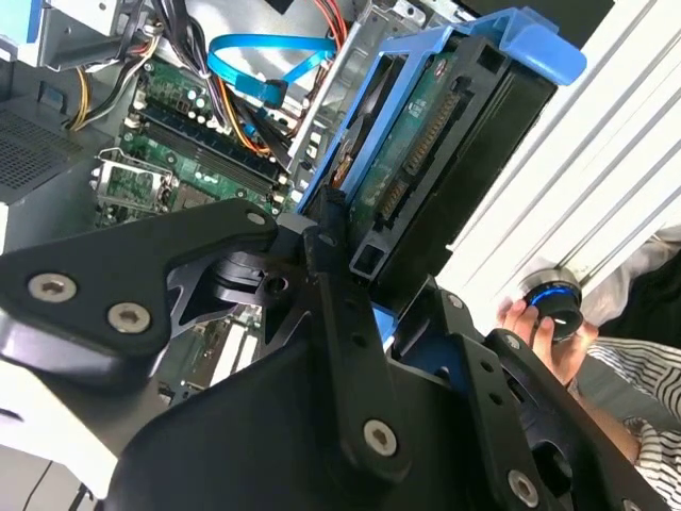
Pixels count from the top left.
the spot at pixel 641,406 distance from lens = 200.6cm
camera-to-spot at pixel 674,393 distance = 67.1cm
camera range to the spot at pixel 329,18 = 26.7cm
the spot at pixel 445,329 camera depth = 10.8cm
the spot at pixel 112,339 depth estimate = 6.2cm
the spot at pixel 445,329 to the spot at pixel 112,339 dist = 7.7cm
